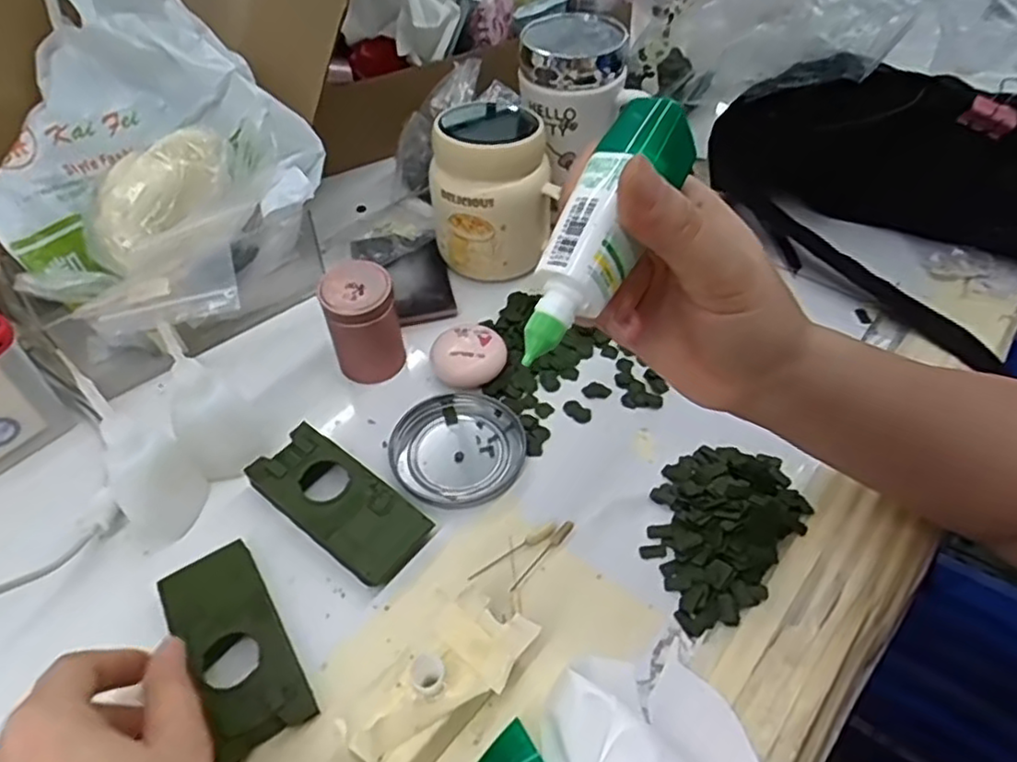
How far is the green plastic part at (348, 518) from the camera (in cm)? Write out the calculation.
Edges: (260, 457), (396, 574)
Actual span ≈ 10.0 cm
Apparent span = √((396 - 260)² + (574 - 457)²) = 179 px
Focal length ≈ 680 px
Distance = focal length · actual span / apparent span = 680 · 10.0 / 179 = 38.0 cm
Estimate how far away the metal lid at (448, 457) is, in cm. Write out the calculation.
Edges: (387, 449), (527, 449)
Actual span ≈ 8.4 cm
Apparent span = 527 - 387 = 140 px
Distance = focal length · actual span / apparent span = 680 · 8.4 / 140 = 40.8 cm
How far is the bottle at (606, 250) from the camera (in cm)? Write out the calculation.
Edges: (678, 104), (521, 362)
Actual span ≈ 9.9 cm
Apparent span = √((678 - 521)² + (362 - 104)²) = 302 px
Distance = focal length · actual span / apparent span = 680 · 9.9 / 302 = 22.3 cm
